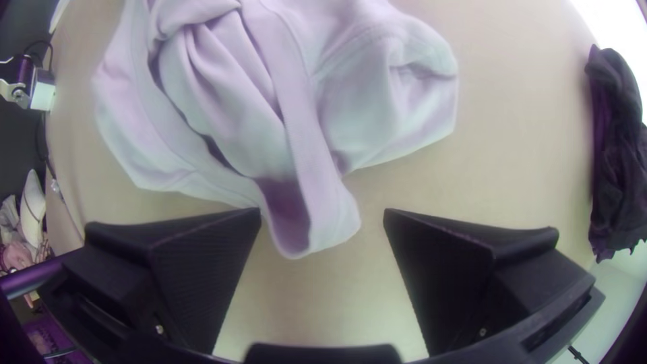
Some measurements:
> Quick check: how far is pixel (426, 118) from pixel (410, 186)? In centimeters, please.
4.7
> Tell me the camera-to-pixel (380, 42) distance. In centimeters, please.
10.5
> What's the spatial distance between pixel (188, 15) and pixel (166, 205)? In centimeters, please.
15.1
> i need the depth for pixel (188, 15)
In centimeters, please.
9.3
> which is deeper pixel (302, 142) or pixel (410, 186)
pixel (410, 186)
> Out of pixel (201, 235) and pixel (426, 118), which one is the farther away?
pixel (426, 118)
